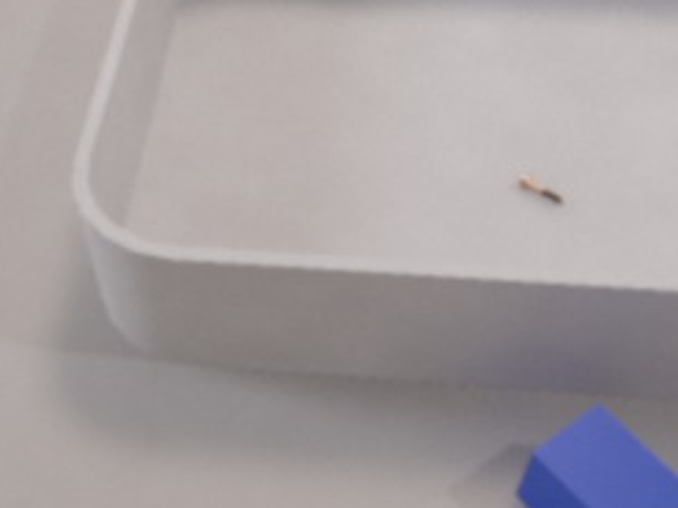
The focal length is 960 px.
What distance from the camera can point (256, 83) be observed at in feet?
1.268

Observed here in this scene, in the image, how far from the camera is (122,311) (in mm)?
298

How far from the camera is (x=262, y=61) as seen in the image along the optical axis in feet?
1.295

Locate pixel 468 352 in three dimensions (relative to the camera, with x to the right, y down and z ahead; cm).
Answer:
(3.8, 3.0, 29.1)

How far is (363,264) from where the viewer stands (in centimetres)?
26.4

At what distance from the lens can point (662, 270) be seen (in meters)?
0.333

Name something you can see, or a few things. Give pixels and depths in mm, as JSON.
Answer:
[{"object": "bin", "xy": [566, 70], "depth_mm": 395}, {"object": "bolt", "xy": [536, 188], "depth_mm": 349}]

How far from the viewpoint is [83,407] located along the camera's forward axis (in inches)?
11.63

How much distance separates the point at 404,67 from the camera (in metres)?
0.394

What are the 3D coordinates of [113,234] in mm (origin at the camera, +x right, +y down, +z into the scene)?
(-64, -5, 268)

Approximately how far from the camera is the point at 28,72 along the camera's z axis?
0.393 metres
